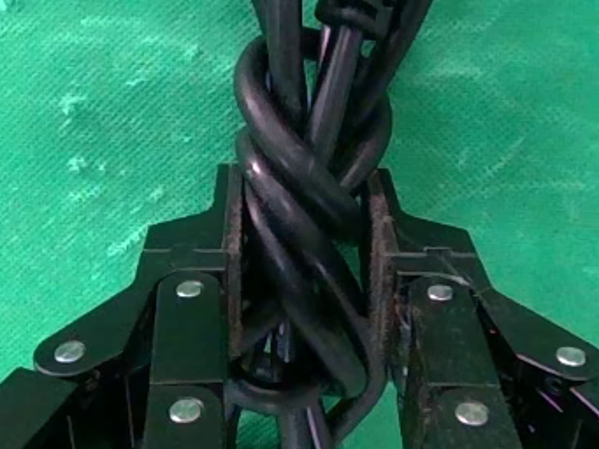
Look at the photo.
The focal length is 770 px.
1. How far from the camera would you say the point at <108, 20> is?
The depth is 17.1 cm.
2. Estimate how far from the lens the point at <524, 248> is.
About 18.3 cm from the camera.
3. How distant is the point at <433, 167> from the point at <130, 32>?
Somewhere around 7.6 cm.
